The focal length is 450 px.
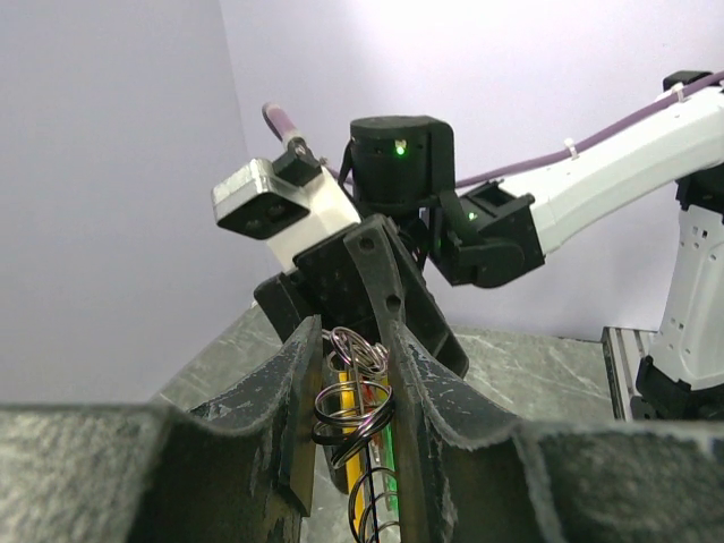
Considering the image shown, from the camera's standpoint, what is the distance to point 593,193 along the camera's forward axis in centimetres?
32.8

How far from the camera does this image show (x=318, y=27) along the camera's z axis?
757mm

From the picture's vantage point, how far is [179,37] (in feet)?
2.390

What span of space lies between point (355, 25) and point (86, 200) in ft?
1.636

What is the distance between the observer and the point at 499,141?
739 mm

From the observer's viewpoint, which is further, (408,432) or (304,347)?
(304,347)

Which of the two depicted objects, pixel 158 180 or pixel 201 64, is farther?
pixel 201 64

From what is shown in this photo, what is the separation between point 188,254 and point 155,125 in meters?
0.227

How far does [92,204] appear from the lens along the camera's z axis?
0.621m

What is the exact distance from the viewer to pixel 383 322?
22.6 cm

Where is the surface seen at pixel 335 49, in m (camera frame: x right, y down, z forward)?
(-0.045, -0.383, 0.764)

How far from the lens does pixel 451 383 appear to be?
92 millimetres

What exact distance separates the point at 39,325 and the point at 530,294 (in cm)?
79.0

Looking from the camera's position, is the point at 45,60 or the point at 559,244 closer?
the point at 559,244

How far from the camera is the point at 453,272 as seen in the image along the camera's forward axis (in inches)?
12.69

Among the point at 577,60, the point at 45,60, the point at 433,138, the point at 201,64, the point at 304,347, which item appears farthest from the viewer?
the point at 201,64

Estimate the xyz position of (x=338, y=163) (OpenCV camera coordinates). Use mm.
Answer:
(-46, -208, 859)

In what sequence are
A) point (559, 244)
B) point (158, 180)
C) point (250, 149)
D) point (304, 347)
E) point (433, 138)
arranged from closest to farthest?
point (304, 347) < point (433, 138) < point (559, 244) < point (158, 180) < point (250, 149)

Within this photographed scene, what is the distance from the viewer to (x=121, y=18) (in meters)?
0.629

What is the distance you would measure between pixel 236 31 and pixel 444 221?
69.8 centimetres

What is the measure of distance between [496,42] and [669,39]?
0.228 m

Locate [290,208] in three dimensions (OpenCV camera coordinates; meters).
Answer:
(-0.040, -0.035, 0.248)

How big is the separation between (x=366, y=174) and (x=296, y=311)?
0.108m
